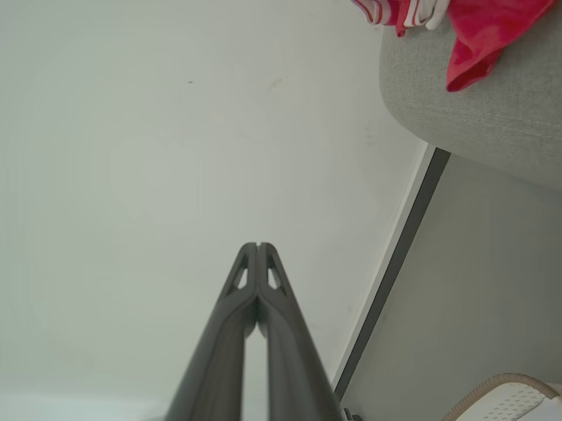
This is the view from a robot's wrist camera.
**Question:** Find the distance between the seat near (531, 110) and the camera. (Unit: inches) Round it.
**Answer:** about 7 inches

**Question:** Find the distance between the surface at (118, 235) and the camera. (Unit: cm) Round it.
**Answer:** about 65 centimeters

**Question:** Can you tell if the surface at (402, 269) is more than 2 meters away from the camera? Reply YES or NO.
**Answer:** NO

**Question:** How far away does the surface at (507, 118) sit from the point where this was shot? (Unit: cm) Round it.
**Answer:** about 20 centimeters

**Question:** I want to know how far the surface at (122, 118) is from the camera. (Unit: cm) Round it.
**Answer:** about 56 centimeters

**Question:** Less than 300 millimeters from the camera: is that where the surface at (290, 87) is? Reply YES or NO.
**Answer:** NO

